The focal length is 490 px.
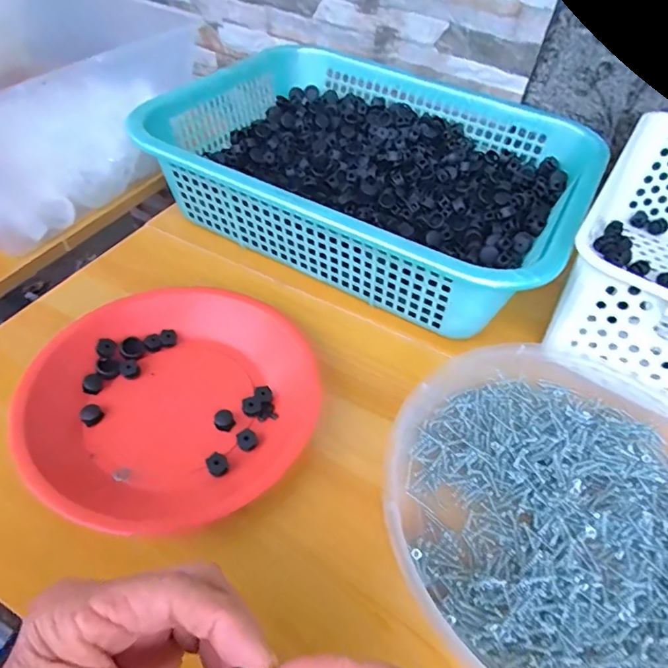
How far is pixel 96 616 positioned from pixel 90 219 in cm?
41.0

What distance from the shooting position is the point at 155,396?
35.8 cm

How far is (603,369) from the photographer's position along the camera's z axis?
0.374m

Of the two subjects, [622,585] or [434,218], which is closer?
[622,585]

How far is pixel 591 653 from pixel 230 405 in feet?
0.847

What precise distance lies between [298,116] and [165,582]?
0.517 metres

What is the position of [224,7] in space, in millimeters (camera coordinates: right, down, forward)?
(-157, -466, 700)

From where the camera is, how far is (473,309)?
14.96 inches

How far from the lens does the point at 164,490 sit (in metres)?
0.312

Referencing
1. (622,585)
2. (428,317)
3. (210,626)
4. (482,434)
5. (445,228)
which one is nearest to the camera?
(210,626)

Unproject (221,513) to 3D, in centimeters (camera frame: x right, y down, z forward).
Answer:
(-6.5, 10.3, 28.1)

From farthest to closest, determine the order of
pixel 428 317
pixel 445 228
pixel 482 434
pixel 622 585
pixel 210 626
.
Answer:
pixel 445 228 → pixel 428 317 → pixel 482 434 → pixel 622 585 → pixel 210 626

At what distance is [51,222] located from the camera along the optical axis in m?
0.461

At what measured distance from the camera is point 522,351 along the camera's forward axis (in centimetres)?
37.3

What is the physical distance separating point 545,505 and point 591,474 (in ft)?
0.155

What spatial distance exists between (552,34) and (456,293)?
346 mm

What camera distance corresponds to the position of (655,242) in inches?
21.05

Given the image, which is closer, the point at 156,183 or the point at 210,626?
the point at 210,626

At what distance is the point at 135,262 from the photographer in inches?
18.22

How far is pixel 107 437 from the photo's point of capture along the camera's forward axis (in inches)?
13.18

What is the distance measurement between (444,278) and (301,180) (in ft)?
0.724

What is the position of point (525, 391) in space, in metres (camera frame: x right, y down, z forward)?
(0.146, 0.043, 0.374)
